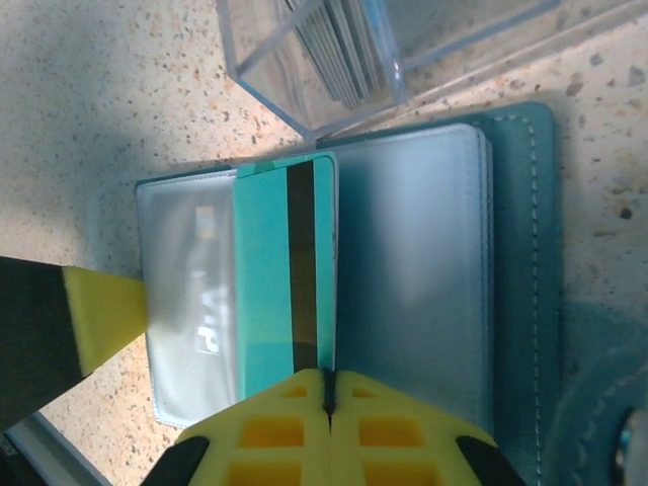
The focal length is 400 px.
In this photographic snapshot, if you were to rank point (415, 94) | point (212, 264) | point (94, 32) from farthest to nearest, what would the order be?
point (94, 32) > point (212, 264) > point (415, 94)

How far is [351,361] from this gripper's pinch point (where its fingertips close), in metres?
0.012

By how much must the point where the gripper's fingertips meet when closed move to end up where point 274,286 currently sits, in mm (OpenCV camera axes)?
(-14, -25, 8)

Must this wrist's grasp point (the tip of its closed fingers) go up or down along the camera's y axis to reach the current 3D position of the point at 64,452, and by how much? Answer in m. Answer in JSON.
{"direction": "down", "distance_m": 0.105}

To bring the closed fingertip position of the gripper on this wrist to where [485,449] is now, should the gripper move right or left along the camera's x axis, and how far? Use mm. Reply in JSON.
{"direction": "right", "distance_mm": 22}

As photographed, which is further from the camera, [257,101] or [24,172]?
[24,172]

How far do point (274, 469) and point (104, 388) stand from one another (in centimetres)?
20.5

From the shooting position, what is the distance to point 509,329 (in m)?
0.088

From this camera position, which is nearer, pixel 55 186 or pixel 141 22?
pixel 141 22

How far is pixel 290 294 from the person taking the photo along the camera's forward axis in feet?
0.323

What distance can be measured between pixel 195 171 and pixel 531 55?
4.71 inches

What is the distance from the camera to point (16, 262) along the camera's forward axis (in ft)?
0.383

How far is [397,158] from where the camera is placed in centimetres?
9.2

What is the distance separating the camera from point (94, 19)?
0.199 meters

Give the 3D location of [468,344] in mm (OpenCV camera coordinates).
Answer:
(31, 21, 86)

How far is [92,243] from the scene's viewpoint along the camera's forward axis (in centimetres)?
21.6

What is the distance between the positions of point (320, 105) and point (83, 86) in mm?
165

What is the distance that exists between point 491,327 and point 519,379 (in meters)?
0.013

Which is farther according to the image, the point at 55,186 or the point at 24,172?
the point at 24,172

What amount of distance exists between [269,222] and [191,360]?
69mm

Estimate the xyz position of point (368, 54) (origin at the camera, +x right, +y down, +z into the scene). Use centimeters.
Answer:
(1.2, -5.3, 10.7)

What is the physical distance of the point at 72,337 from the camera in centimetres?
12.1

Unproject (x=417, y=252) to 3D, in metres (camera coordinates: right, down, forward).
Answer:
(0.021, 0.001, 0.090)

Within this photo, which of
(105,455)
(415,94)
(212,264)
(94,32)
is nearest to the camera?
(415,94)

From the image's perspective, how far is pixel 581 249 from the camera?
0.265ft

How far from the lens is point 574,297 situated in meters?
0.082

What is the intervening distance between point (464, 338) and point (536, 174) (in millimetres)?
38
